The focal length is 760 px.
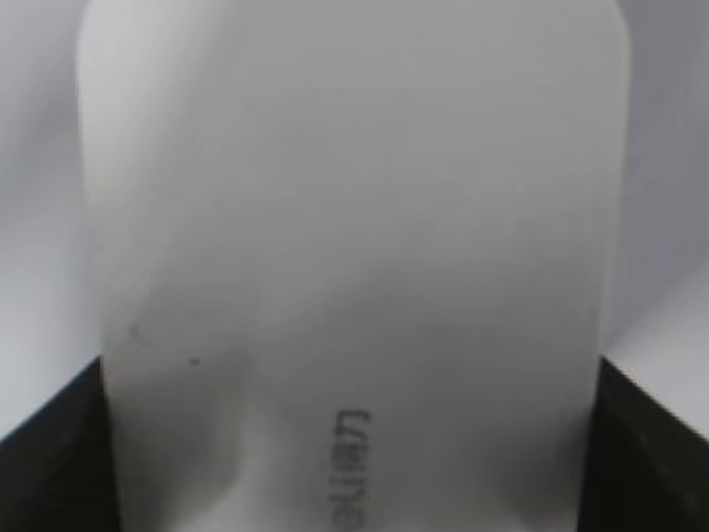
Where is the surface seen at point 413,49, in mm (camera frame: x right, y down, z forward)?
(6, -23, 80)

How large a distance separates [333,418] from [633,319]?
8.2 centimetres

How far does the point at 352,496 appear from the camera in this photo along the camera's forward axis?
98mm

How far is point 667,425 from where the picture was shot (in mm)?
90

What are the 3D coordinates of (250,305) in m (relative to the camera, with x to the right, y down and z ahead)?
(-0.012, 0.005, 0.090)

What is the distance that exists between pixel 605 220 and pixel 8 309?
0.114 metres

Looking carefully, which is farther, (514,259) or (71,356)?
(71,356)

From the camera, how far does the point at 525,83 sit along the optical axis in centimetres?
8.2

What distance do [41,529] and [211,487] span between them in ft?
0.076

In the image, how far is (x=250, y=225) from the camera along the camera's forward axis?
0.086 meters

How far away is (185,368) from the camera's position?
9.3 cm

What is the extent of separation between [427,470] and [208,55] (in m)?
0.056

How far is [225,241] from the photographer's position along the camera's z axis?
0.087 m

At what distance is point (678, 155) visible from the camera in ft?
0.452

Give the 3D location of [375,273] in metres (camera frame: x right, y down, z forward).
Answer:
(0.002, 0.001, 0.088)

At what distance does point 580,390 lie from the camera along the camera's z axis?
0.317 feet

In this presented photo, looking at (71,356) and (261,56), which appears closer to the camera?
(261,56)

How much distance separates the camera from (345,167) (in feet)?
0.276

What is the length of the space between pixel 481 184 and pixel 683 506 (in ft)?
0.123

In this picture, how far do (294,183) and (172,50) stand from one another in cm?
1.9
